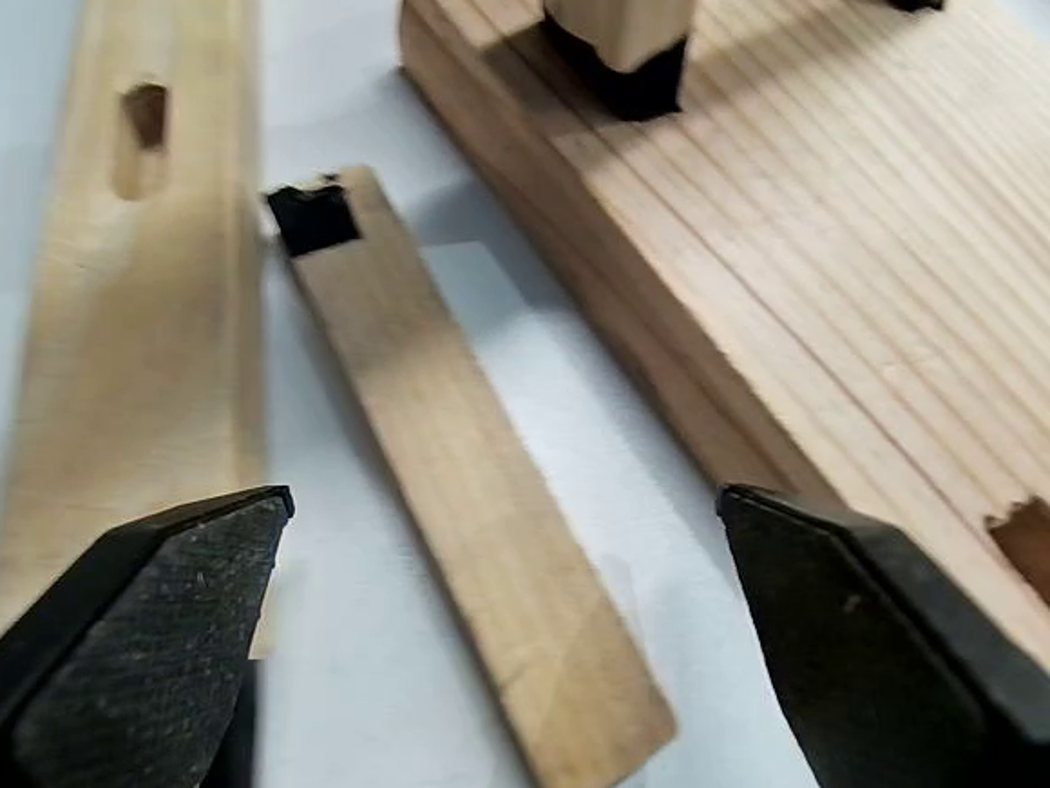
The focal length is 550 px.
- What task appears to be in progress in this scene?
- The task appears to be the assembly of a small wooden structure from separate parts.
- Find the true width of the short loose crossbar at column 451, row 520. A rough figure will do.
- Approximately 0.03m
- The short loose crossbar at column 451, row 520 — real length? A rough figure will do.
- Approximately 0.14m
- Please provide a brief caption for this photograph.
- Wooden pieces between dark gripper fingers
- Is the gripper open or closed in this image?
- The gripper is open.
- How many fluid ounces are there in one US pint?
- There are 16 US fluid ounces in one US pint.
